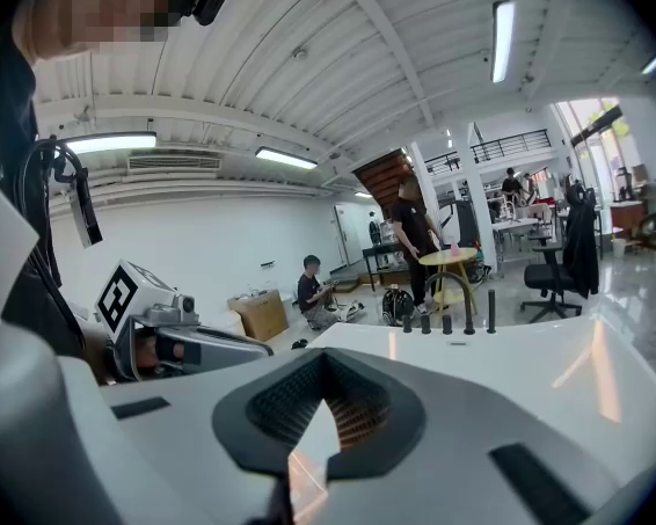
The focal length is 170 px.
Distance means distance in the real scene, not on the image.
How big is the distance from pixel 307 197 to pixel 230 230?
2.330 m

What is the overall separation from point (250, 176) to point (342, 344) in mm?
3450

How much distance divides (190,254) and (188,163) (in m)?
1.348

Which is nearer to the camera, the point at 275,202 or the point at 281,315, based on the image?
the point at 281,315

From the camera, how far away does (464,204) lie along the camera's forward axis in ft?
8.691

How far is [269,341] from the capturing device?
224.3cm

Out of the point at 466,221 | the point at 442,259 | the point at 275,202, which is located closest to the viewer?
the point at 442,259

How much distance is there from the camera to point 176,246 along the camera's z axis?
2.154 meters

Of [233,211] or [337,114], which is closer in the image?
[337,114]

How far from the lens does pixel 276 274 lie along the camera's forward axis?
347.0cm

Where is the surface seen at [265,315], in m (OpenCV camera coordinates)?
(-0.874, 0.757, 2.330)

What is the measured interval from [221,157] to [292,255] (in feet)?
7.805

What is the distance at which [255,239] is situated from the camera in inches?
126.83

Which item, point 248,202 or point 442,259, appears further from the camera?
point 248,202

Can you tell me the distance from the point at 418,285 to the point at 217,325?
101.50 inches

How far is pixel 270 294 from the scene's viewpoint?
8.016ft

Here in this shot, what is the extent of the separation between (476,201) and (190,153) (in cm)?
420.7

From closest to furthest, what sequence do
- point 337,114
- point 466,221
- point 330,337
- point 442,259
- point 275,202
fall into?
1. point 330,337
2. point 442,259
3. point 337,114
4. point 466,221
5. point 275,202

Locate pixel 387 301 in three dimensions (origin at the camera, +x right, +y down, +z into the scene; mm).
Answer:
(671, 443, 1886)

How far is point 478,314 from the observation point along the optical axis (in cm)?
150.0

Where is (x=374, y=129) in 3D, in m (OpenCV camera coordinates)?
(0.818, -2.292, 2.522)

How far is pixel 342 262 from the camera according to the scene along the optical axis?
17.048ft

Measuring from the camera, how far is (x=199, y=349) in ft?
0.425
